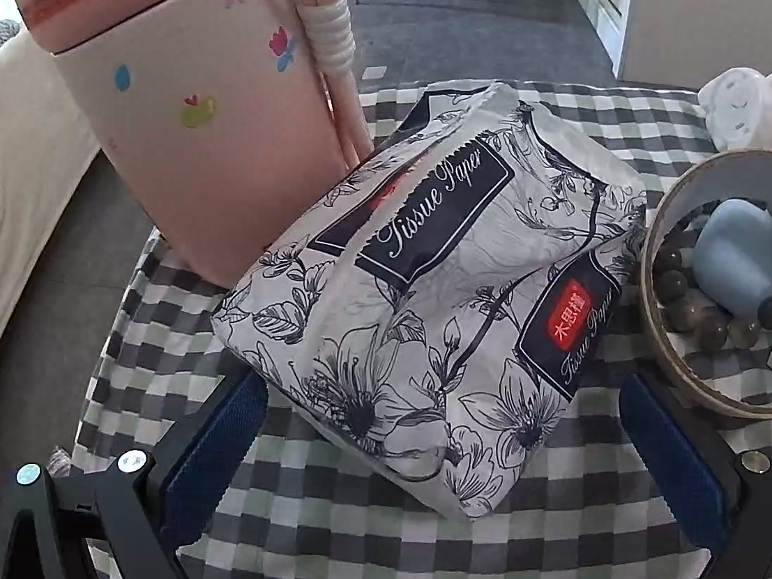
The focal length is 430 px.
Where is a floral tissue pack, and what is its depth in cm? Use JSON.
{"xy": [445, 300], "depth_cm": 8.9}
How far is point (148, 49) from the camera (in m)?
0.074
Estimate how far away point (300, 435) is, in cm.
11.6
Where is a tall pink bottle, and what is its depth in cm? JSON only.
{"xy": [201, 105], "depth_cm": 9.3}
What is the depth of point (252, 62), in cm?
9.7
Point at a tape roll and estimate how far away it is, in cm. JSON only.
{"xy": [759, 279], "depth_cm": 11.4}
